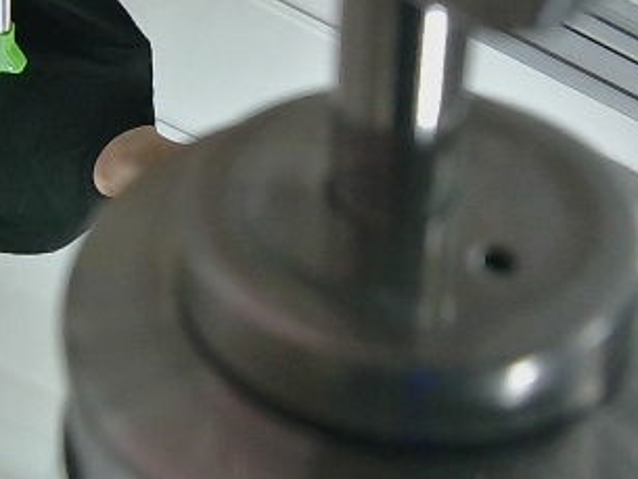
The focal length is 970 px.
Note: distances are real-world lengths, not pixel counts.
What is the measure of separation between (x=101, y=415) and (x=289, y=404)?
0.080 ft

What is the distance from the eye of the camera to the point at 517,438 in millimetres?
122

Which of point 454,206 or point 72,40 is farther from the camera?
point 72,40

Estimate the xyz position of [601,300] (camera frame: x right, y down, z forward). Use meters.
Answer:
(0.035, 0.007, 0.125)

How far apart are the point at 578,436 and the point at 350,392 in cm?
2.9

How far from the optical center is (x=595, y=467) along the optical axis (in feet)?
0.398

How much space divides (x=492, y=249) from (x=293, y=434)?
0.036m

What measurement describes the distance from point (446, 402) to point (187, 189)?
4.9cm

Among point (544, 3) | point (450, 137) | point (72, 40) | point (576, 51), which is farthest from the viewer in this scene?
point (72, 40)

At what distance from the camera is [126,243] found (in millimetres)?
142

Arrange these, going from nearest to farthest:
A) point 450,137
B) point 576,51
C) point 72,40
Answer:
point 450,137, point 576,51, point 72,40

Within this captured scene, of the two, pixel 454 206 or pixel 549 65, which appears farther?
pixel 549 65

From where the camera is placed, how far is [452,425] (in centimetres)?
12.0

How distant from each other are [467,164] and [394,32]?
0.028 meters

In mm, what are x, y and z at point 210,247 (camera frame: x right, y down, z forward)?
(-15, 1, 131)

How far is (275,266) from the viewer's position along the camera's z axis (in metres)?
0.128

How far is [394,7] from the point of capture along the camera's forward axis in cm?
12.0

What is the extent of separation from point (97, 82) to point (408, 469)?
1533 mm

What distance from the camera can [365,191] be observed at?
0.134 metres

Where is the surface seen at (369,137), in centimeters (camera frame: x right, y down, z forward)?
(0.7, -1.4, 13.0)

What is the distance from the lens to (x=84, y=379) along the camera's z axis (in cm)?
12.9

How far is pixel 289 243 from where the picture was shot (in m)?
0.130

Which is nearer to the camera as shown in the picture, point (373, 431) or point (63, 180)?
point (373, 431)
